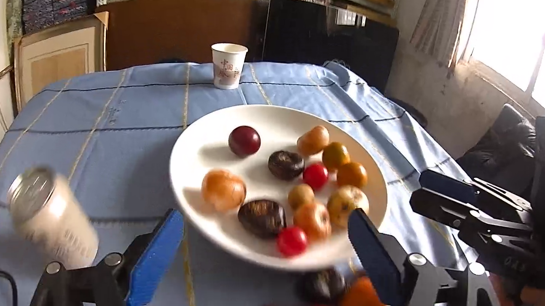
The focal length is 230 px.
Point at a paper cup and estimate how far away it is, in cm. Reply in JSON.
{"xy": [229, 56], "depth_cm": 41.8}
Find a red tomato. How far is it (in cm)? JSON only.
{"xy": [292, 241], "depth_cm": 18.4}
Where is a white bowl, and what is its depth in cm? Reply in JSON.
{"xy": [201, 149], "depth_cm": 28.5}
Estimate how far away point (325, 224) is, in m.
0.204
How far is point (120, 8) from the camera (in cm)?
86.6
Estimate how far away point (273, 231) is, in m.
0.197
